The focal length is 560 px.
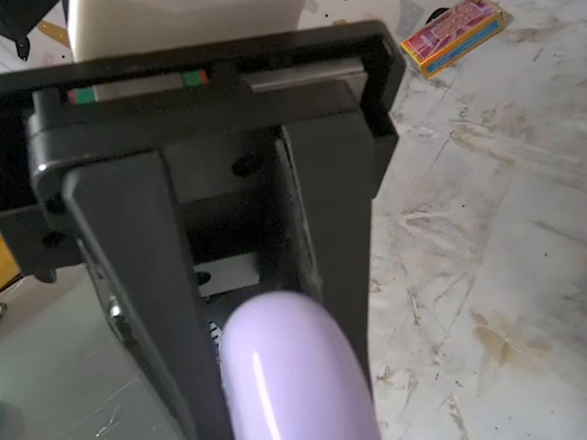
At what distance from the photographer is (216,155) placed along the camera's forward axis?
12.2 cm

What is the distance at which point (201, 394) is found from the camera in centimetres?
10.0

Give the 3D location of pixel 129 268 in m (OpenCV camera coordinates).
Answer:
(-0.032, 0.009, 0.105)

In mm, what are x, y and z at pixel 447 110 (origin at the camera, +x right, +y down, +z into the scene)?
(145, -96, 542)

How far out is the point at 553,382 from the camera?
0.334 metres

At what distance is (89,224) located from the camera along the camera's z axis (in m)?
0.107

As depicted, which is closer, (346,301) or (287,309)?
(287,309)

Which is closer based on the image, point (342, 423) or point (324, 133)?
point (342, 423)

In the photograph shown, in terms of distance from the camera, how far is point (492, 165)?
0.468m

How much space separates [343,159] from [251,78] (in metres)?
0.029

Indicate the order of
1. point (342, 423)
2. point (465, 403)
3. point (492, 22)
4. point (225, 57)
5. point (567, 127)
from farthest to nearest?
point (492, 22), point (567, 127), point (465, 403), point (225, 57), point (342, 423)

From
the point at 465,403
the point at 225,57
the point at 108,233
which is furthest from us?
the point at 465,403

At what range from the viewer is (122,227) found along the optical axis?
0.107 meters

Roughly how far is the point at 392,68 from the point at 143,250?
0.246ft

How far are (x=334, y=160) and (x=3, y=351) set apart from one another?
69.5 cm

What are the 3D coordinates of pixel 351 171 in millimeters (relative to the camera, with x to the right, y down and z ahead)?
(12, -9, 122)

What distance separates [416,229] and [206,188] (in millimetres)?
359

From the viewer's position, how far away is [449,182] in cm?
48.0

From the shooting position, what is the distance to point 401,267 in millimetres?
448

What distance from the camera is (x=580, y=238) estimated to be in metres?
0.385

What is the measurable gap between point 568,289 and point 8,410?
56.5 centimetres

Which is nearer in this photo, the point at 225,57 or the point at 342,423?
the point at 342,423
